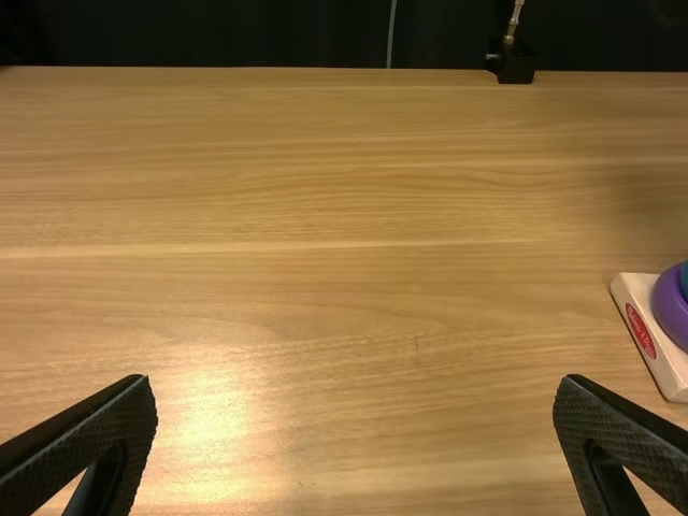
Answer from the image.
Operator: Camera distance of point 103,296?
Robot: I'd say 26.6 cm.
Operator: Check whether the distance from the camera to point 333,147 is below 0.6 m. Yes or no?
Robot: Yes.
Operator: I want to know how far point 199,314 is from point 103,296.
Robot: 6.5 cm or so.
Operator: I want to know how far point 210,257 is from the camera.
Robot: Around 29.5 cm.
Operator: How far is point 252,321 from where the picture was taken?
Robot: I'd estimate 25.6 cm.
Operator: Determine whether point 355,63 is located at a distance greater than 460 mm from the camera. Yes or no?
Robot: Yes.
